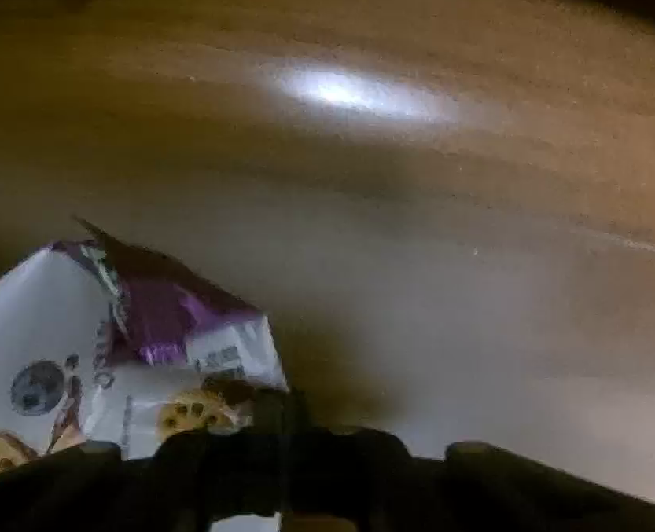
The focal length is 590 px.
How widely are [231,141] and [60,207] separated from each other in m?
0.061

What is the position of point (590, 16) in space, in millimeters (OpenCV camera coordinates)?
(106, -98, 200)

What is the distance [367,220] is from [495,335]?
5.6 cm

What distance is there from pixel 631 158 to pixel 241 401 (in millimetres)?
164

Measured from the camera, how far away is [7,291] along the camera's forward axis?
0.120 meters

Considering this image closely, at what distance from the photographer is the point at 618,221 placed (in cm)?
19.0

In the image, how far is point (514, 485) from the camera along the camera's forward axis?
7.7cm

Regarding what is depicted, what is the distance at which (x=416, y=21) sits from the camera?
0.635 ft

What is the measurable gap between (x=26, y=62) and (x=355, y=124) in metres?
0.121

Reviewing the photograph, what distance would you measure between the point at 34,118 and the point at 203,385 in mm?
120

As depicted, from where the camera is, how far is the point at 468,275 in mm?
184

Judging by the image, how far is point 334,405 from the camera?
0.177 metres

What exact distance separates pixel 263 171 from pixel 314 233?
1.02 inches

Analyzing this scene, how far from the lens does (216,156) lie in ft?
0.600

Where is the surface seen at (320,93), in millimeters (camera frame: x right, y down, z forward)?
(-2, -57, 188)

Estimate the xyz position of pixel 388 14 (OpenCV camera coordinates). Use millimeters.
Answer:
(23, -89, 193)

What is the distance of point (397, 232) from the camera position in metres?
0.184

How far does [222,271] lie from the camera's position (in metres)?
0.179
